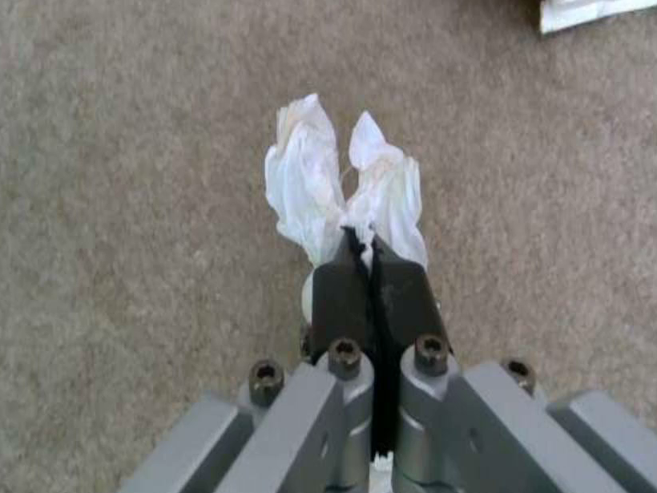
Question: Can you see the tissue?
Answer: Yep

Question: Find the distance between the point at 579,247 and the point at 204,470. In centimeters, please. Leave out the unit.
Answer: 14.8

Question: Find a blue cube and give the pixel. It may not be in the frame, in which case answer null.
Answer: null

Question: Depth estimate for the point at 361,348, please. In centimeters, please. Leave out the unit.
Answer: 9.6

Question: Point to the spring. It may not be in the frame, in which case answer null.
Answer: null

